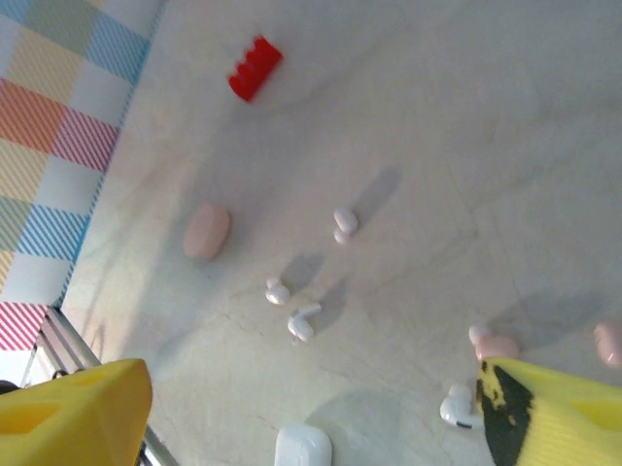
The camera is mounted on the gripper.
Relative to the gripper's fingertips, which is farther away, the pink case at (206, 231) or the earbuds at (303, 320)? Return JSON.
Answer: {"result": "pink case"}
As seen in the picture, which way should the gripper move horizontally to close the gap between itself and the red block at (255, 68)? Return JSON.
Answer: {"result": "left"}
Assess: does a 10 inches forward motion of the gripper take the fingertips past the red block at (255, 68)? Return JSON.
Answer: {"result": false}
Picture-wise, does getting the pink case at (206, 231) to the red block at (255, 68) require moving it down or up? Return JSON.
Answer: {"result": "up"}
